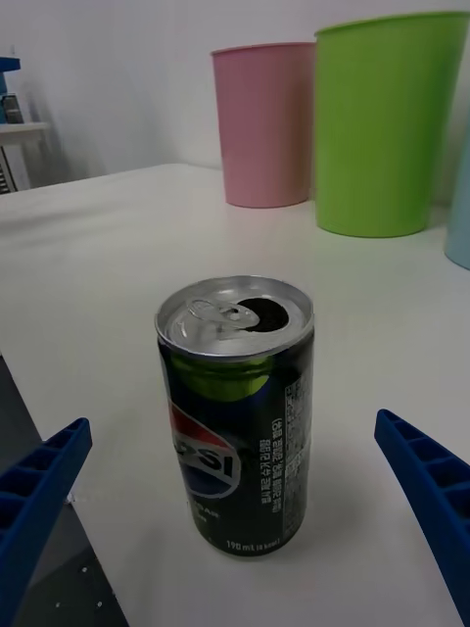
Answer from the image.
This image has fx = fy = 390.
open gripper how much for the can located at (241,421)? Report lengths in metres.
0.049 m
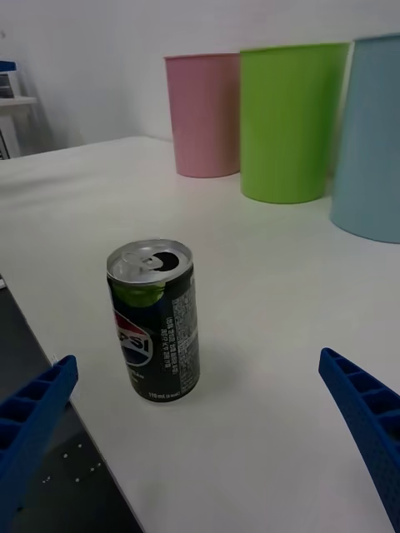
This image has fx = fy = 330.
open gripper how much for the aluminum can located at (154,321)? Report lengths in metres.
0.050 m
